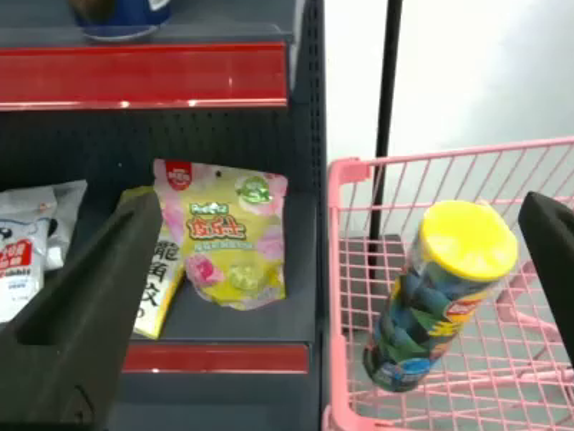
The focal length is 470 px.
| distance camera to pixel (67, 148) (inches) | 30.3 |
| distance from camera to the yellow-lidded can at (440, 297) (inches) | 13.1 |
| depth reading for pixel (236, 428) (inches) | 36.2 |
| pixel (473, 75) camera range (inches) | 79.1 |
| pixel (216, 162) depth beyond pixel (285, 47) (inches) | 18.2 |
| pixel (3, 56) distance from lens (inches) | 12.6 |
